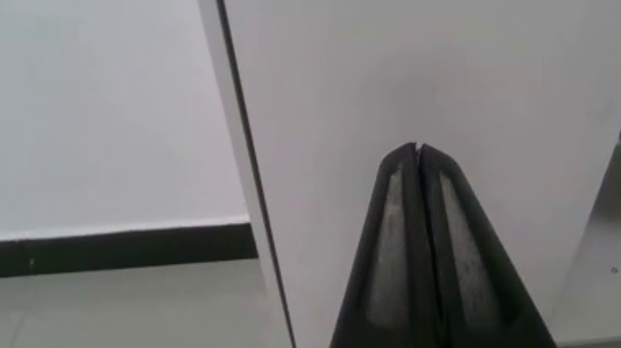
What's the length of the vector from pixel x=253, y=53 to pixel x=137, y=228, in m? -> It comes to 0.603 metres.
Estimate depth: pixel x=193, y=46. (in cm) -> 66.7 centimetres or so.
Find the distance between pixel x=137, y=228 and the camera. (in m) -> About 0.864 metres from the camera.
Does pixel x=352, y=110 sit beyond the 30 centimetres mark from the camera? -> Yep.
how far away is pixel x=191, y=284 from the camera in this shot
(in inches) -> I'd estimate 34.5 inches.
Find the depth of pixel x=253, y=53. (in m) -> I'd say 0.330 metres.
